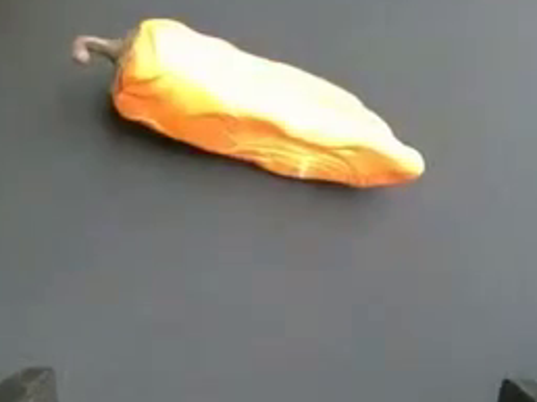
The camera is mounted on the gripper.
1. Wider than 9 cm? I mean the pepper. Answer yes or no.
No.
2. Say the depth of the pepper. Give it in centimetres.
23.9 cm.
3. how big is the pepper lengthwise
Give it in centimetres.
13.9 cm.
